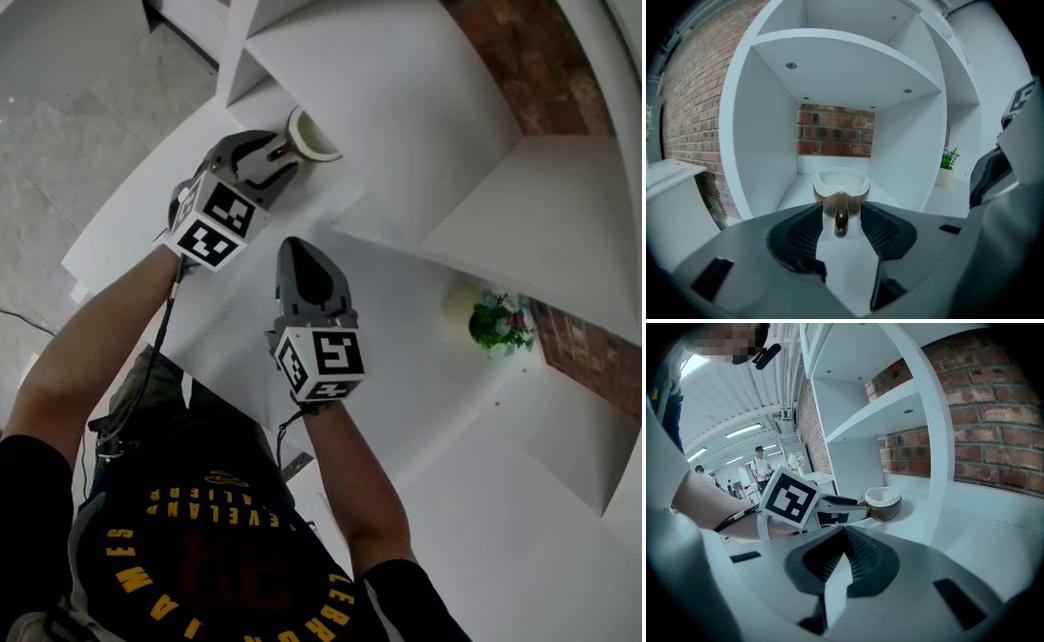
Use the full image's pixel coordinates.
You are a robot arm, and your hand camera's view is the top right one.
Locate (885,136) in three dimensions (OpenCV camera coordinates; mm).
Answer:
(111, -62, 240)

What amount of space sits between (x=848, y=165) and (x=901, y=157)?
7.27 inches

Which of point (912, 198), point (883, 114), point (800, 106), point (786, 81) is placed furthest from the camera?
point (800, 106)

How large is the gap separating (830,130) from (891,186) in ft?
0.950

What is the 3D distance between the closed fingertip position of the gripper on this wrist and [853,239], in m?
0.068

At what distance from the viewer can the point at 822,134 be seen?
36.0cm

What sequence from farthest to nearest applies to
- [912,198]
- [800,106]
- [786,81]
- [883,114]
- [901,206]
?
[800,106] > [883,114] > [901,206] > [912,198] > [786,81]

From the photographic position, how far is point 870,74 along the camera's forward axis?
0.105 m

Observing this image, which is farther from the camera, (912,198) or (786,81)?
(912,198)

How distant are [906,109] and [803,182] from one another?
31.3 centimetres

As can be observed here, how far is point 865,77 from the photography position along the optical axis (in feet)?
0.380

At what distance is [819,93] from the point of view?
0.184 meters

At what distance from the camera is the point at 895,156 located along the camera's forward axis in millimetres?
204

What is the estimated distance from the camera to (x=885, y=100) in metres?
0.185

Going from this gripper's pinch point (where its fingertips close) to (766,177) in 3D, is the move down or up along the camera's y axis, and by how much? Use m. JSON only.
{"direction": "up", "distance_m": 0.026}

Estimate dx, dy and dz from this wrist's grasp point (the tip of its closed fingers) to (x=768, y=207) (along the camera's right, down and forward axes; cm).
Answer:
(-12.4, 2.1, 0.2)

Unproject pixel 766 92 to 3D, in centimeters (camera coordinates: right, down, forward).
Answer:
(-10.6, -8.9, 8.9)

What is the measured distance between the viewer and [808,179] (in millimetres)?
277

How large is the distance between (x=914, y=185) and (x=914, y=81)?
0.176 metres

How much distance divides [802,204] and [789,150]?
0.434ft

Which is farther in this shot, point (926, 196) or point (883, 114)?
point (883, 114)

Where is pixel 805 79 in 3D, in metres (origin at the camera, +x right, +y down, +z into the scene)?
(-0.066, -0.135, 0.123)

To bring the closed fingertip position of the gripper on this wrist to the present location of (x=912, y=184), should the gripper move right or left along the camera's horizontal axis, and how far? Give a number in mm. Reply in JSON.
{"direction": "right", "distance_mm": 124}

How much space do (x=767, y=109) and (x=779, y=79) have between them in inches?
2.55

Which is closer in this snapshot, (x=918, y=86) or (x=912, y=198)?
(x=918, y=86)

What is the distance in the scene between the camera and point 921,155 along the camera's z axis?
140 millimetres

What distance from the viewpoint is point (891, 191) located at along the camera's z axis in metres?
0.210
